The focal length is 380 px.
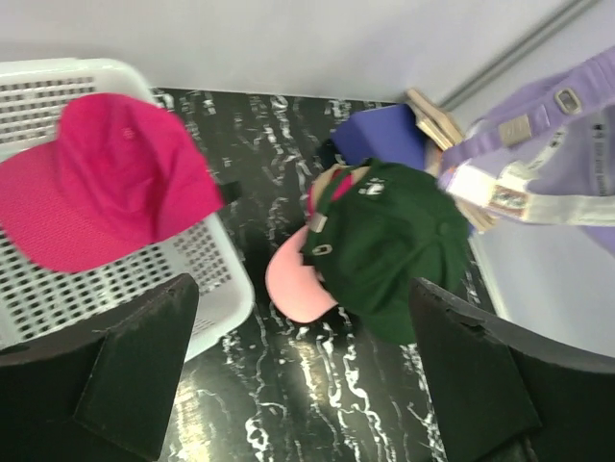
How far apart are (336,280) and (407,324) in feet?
0.328

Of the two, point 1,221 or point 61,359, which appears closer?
point 61,359

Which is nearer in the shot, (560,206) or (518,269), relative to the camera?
(560,206)

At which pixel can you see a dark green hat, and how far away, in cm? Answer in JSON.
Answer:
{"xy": [394, 249], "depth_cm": 38.3}

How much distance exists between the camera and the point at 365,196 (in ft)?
1.322

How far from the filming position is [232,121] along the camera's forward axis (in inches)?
24.35

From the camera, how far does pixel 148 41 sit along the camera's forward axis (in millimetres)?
484

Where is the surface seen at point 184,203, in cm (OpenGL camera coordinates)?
(-14.0, 3.5, -41.9)

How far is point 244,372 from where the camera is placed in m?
0.500

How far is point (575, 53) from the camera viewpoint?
0.689 meters

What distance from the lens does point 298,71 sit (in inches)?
25.25

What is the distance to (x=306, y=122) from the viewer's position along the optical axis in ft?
2.290

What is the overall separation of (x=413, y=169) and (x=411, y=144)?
1.178ft

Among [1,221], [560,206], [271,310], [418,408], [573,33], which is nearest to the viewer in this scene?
[560,206]

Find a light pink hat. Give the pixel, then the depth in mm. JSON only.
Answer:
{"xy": [293, 279], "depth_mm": 505}

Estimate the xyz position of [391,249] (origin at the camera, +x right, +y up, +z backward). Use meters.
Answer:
(0.084, -0.016, -0.384)

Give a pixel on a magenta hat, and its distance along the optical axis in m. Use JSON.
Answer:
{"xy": [105, 178], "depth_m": 0.441}

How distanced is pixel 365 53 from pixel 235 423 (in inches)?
24.04

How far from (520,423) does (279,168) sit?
58.8 cm

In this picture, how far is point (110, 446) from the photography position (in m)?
0.082
